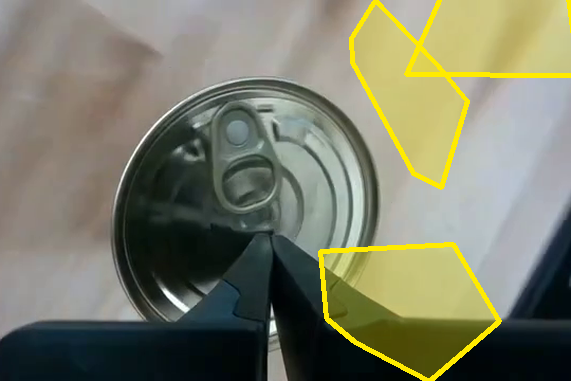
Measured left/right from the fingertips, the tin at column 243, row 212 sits 0.4 inches left.
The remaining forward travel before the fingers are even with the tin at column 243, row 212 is 1.1 inches.
